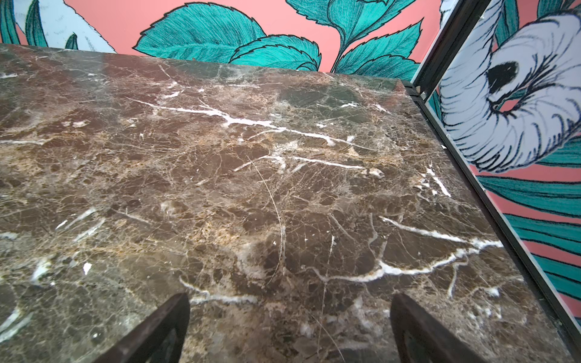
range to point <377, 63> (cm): 39.1
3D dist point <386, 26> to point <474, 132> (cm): 21.8
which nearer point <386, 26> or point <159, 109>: point <159, 109>
